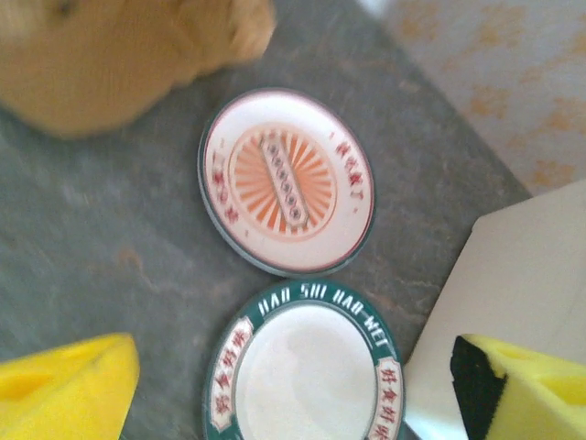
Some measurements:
Query: Should a hand pushing the brown plush toy toward the gripper rest on its left side, camera's view?
Options: no | yes
Result: yes
Query: Which side of the image has the brown plush toy in it, left or right?
Options: left | right
Result: left
